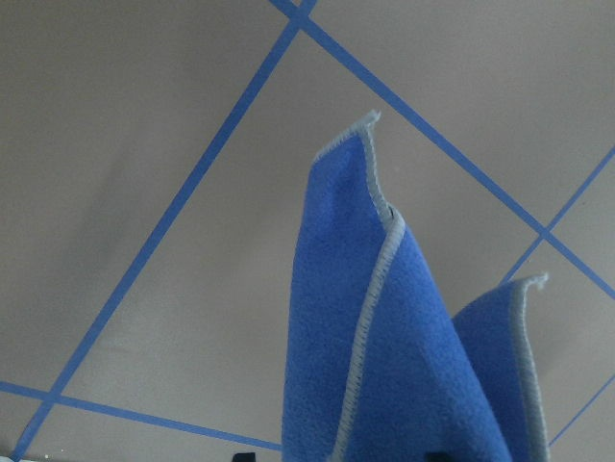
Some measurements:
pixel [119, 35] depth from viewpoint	12.0 in.
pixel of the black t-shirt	Black t-shirt not visible.
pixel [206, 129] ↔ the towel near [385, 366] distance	10.1 in.
